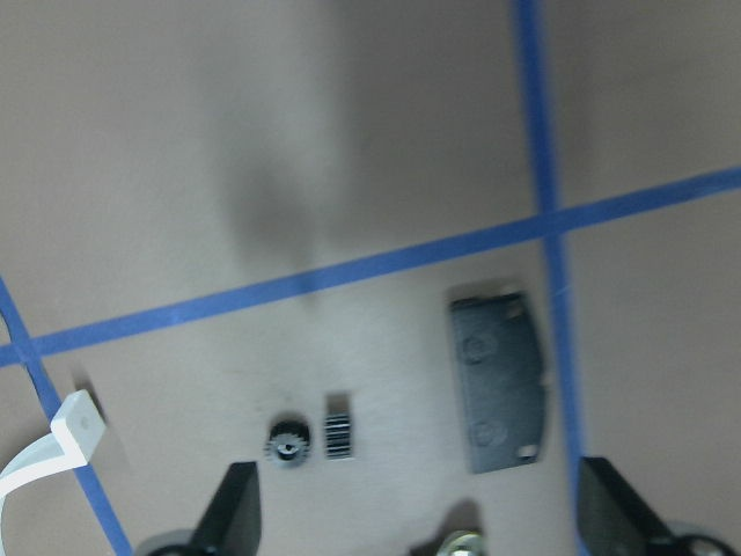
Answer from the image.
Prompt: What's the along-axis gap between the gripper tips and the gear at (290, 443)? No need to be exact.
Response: 9 centimetres

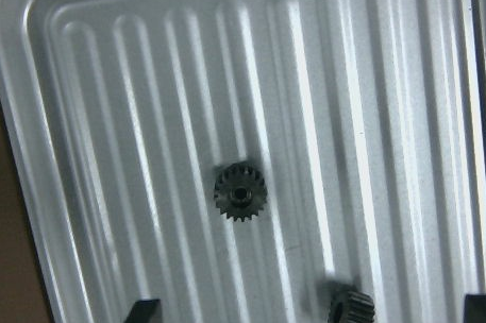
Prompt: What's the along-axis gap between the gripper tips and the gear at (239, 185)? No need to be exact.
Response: 4 centimetres

